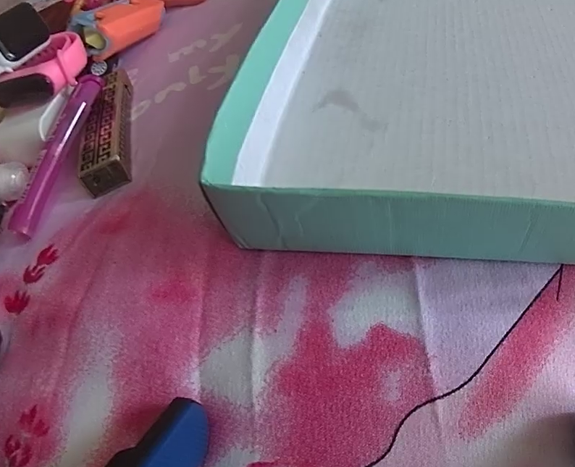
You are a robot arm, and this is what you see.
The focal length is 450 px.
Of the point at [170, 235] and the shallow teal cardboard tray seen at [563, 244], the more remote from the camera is the point at [170, 235].
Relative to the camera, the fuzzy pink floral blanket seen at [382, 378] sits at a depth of 4 inches.
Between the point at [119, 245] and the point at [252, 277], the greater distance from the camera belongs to the point at [119, 245].
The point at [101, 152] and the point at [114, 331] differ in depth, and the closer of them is the point at [114, 331].
